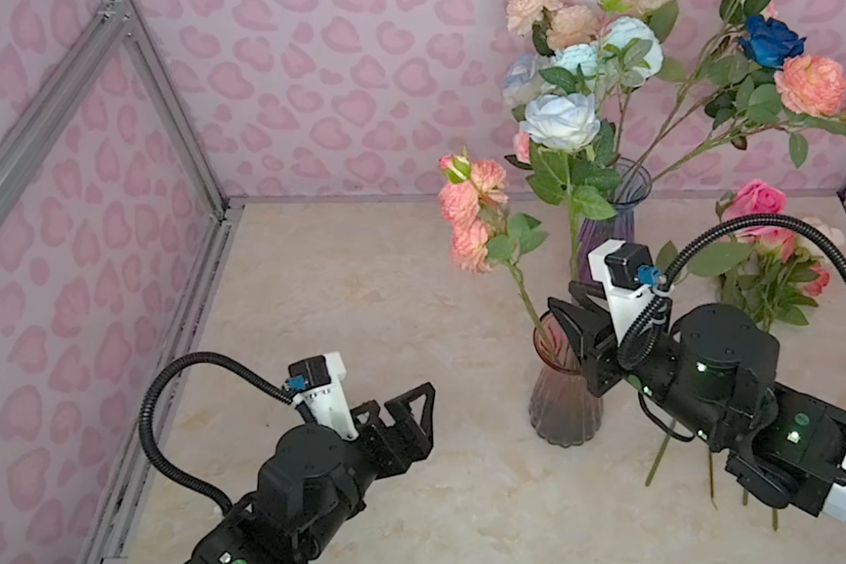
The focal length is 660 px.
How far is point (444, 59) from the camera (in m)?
1.052
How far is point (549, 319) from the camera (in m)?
0.813
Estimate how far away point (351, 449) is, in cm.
65.3
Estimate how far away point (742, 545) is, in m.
0.848
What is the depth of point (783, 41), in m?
0.745
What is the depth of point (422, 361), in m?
1.020
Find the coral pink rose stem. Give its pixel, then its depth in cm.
(814, 101), 69.2 cm
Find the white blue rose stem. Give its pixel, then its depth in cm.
(522, 83), 82.5 cm
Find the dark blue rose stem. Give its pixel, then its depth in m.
(774, 45), 0.748 m
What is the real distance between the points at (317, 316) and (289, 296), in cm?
6.8
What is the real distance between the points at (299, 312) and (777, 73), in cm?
78.0
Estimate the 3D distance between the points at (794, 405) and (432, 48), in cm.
75.7
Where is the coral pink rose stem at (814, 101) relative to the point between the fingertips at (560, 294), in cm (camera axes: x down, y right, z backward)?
-20.0, 26.6, -1.4
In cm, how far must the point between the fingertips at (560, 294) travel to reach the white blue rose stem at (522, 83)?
29.6
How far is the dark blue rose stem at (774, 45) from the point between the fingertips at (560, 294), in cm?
37.7
